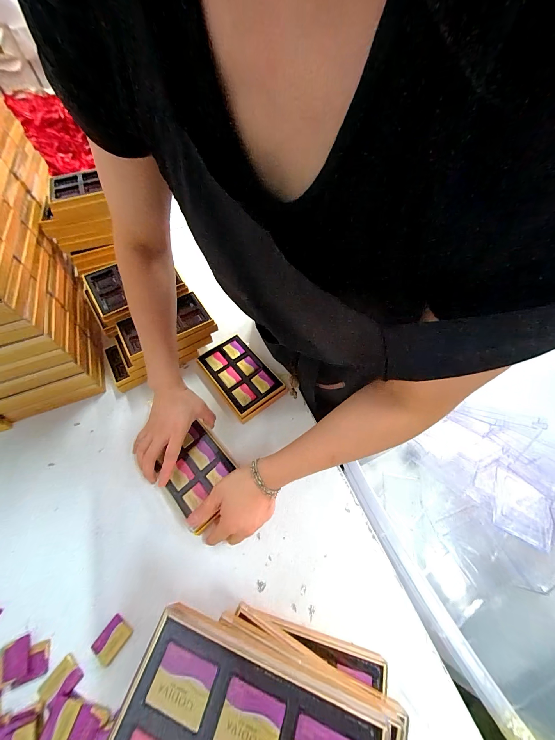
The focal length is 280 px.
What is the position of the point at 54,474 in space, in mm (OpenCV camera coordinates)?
(-386, 182, 482)

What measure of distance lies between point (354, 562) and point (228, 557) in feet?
0.591

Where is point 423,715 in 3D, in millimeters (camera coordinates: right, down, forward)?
(170, 402, 323)

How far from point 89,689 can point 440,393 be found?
52.4 cm

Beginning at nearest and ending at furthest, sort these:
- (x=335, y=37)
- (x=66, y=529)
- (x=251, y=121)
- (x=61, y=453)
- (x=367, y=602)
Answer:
(x=335, y=37), (x=251, y=121), (x=367, y=602), (x=66, y=529), (x=61, y=453)

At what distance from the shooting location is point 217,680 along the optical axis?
19.1 cm

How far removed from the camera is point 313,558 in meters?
0.402

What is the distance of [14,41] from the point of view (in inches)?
55.58

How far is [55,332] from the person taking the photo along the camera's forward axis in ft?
1.492

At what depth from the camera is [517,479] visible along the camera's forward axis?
771 millimetres

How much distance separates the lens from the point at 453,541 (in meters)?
0.732

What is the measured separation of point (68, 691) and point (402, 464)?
0.853m

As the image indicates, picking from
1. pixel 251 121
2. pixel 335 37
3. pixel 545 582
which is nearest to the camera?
pixel 335 37

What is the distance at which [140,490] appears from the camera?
0.458 metres

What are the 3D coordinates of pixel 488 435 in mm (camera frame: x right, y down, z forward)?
(597, 186, 788)

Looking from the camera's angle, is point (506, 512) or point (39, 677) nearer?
point (39, 677)

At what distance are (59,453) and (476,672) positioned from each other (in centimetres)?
69.6

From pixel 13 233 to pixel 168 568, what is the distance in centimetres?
56.4

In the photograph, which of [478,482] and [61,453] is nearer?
[61,453]

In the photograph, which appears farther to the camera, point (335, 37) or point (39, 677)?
point (39, 677)

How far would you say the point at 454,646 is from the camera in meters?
0.365

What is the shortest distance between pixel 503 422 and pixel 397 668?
68.7 cm

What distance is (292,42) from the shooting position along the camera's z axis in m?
0.122
